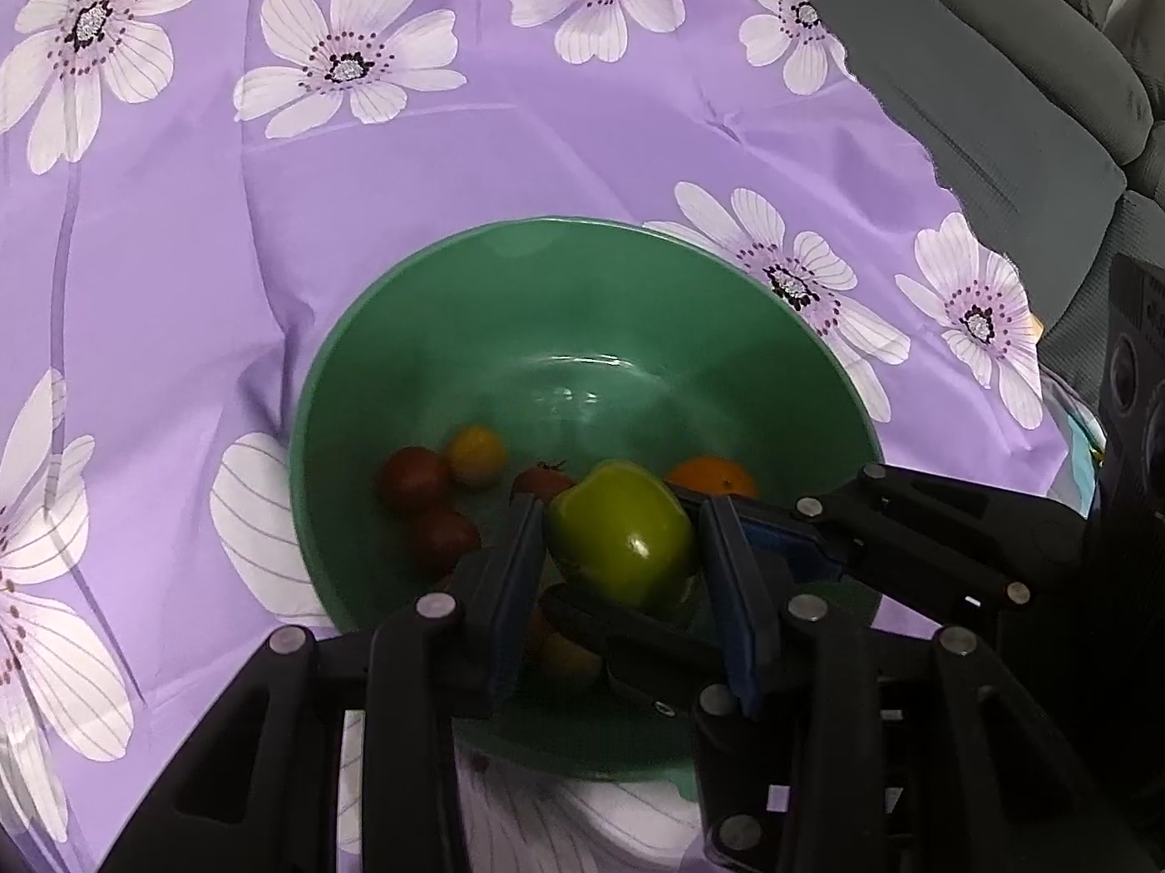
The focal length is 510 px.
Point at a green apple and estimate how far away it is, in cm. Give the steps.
Pixel: (619, 535)
Endpoints: (573, 583), (679, 504)
Apparent span = √((679 - 573)² + (583 - 504)²) = 132 px
True span ≈ 3.0 cm
Distance = focal length · true span / apparent span = 510 · 3.0 / 132 = 11.6 cm
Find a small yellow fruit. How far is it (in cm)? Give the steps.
Pixel: (476, 456)
Endpoints: (465, 427), (487, 487)
Apparent span = √((487 - 465)² + (487 - 427)²) = 64 px
True span ≈ 2.6 cm
Distance = focal length · true span / apparent span = 510 · 2.6 / 64 = 20.7 cm
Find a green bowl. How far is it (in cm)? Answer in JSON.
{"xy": [592, 343], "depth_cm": 24.6}
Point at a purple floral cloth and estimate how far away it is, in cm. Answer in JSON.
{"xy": [232, 151], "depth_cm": 27.2}
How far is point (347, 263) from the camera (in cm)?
24.7
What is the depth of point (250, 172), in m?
0.263
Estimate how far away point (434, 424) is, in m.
0.205
